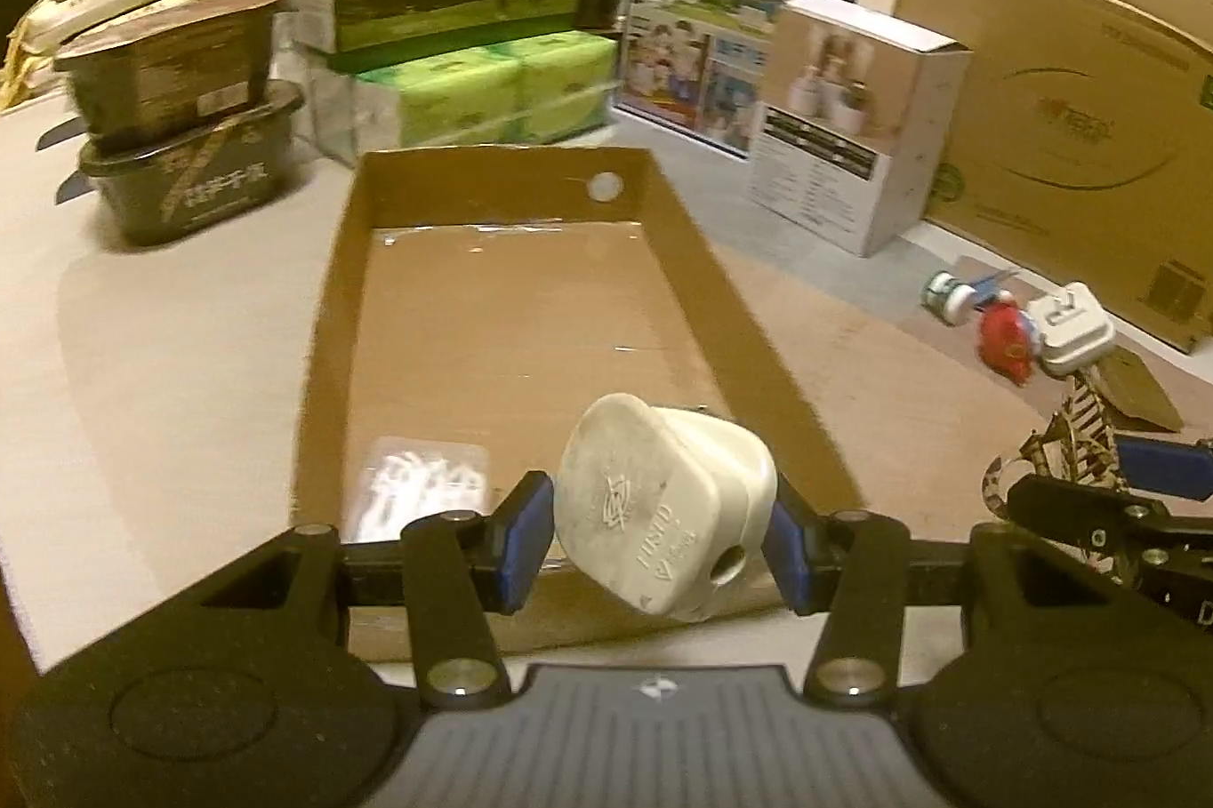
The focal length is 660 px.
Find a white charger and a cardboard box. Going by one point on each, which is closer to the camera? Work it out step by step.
White charger: pixel (662, 493), depth: about 12.7 cm
Cardboard box: pixel (860, 88), depth: about 46.7 cm
Compare the depths: 12.7 < 46.7
Closer to the camera: white charger
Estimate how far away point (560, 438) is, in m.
0.329
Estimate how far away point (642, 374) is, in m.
0.376
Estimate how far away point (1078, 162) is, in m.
0.491
